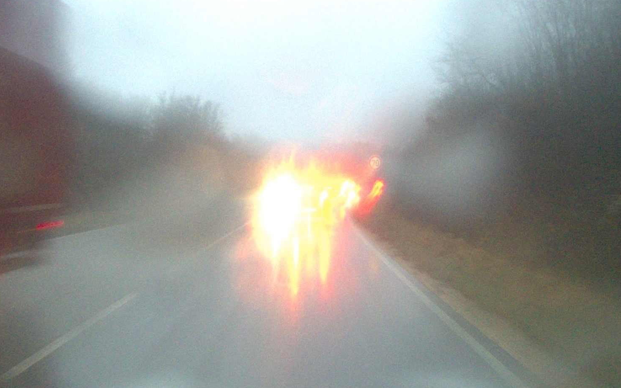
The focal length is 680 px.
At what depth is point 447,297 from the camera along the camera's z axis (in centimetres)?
963

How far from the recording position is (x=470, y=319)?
796 cm

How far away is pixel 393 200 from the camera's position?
3405cm

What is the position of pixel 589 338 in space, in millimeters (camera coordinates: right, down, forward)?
(2767, 1369, 6750)

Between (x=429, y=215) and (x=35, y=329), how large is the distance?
32.6 meters

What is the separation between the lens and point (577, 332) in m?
7.20

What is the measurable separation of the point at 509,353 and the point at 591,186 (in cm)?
1184

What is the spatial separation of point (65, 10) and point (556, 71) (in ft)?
47.4

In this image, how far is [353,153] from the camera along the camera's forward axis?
3428 cm

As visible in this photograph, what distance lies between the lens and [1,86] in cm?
665

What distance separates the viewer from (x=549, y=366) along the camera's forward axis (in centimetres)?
602

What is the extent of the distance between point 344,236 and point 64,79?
26571 mm

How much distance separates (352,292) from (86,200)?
84.9 feet

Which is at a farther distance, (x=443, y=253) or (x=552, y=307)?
(x=443, y=253)

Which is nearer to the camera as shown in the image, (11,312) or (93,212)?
(11,312)

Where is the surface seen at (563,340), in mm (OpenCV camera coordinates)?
(2472, 1366, 6650)

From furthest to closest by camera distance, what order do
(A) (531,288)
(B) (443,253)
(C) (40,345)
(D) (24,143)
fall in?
(B) (443,253), (A) (531,288), (D) (24,143), (C) (40,345)

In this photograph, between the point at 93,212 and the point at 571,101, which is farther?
the point at 571,101

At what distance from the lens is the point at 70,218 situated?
870 centimetres

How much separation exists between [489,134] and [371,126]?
19.0 feet

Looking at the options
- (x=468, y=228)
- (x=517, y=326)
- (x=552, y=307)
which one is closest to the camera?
(x=517, y=326)

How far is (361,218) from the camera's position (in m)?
34.2

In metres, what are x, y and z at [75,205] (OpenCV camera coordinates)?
(-3.09, 0.14, 9.00)
